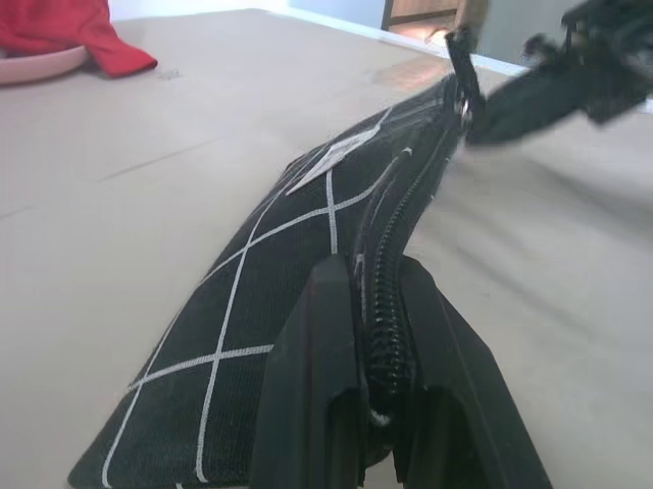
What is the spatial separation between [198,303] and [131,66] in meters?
0.353

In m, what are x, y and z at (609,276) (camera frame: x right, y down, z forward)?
(0.150, 0.018, 0.215)

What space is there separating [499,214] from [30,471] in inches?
9.98

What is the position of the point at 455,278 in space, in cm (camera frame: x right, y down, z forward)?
(6.3, 1.8, 20.2)

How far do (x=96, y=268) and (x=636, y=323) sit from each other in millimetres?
256

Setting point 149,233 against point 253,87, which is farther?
point 253,87

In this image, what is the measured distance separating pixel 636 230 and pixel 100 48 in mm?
466

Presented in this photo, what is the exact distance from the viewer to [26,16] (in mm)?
351

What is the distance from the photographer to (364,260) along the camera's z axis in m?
0.078

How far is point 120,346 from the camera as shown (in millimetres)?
157

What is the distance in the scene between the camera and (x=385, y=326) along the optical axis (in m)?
0.068

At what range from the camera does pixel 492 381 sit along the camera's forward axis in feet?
0.205

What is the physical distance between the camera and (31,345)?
6.02 inches

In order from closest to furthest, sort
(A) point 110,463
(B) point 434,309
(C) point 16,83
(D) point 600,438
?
(B) point 434,309 < (A) point 110,463 < (D) point 600,438 < (C) point 16,83

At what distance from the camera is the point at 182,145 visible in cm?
29.6

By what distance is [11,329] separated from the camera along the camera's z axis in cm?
15.8

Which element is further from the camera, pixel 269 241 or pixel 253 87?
pixel 253 87

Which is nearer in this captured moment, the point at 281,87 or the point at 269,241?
the point at 269,241

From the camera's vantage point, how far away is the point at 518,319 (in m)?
0.184

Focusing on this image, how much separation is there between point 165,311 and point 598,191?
0.299 m

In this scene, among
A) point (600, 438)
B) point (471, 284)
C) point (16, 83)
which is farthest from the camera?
point (16, 83)

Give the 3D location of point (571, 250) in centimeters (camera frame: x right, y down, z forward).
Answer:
(13.9, 0.4, 23.2)

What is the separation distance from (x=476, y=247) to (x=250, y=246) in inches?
5.22
